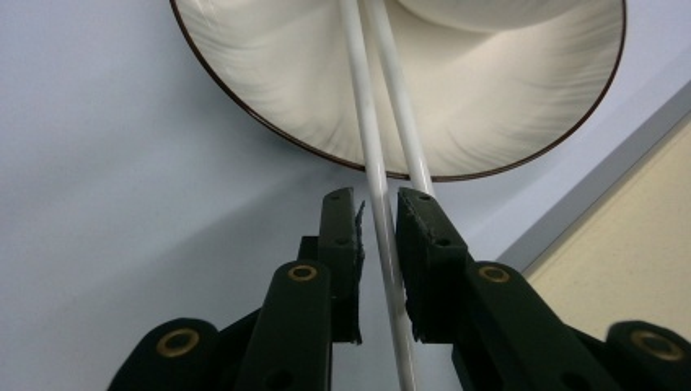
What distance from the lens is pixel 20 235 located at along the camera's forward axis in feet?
0.418

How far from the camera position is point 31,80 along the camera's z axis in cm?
13.8

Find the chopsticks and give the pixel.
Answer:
(367, 123)

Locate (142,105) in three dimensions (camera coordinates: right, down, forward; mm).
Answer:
(-82, -36, 141)

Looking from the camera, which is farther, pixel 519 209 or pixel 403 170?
pixel 519 209

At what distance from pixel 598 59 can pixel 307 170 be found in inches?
4.96

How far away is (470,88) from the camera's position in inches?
6.06

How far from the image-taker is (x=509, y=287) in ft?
0.197

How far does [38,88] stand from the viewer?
5.42 inches

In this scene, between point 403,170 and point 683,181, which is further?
point 683,181

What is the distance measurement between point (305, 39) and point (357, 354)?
0.129 metres

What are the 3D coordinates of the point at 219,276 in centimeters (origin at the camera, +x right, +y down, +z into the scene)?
(-4.8, 3.0, 13.4)

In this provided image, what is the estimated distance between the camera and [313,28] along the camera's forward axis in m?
0.151

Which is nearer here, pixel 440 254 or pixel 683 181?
pixel 440 254

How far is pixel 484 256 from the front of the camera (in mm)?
146

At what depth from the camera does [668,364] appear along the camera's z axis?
4.8cm

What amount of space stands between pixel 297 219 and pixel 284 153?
27mm

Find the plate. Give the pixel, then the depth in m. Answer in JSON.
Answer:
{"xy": [269, 74], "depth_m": 0.140}
